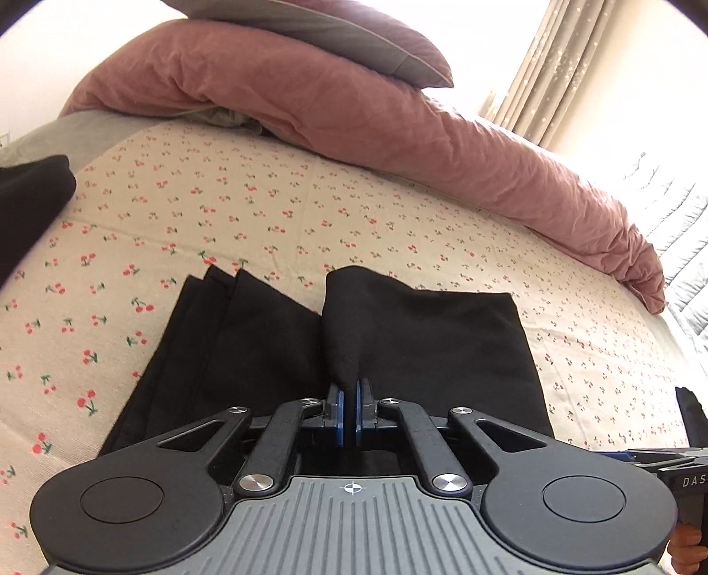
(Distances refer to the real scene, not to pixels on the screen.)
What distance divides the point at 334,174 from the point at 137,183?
11.04 inches

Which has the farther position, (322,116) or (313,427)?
(322,116)

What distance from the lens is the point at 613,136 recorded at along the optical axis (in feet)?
4.786

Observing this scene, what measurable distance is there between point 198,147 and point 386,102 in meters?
0.297

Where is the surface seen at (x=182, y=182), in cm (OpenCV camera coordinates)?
(-19.4, -14.0, 31.7)

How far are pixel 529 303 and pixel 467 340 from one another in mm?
223

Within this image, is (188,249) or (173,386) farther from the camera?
(188,249)

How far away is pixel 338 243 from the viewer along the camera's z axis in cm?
33.7

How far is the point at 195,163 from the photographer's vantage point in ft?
1.155

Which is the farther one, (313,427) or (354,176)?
(354,176)

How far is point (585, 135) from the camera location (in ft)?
5.653

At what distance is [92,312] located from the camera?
0.171m

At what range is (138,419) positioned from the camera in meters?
0.125

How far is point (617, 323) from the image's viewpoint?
52.5cm

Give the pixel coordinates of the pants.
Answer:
(398, 345)

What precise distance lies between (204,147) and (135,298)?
0.301 meters

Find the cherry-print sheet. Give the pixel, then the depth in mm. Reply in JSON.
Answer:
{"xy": [221, 212], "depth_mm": 305}

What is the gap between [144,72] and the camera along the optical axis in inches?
14.22

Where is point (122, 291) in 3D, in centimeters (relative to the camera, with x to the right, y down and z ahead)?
(-16.5, -1.1, 19.4)
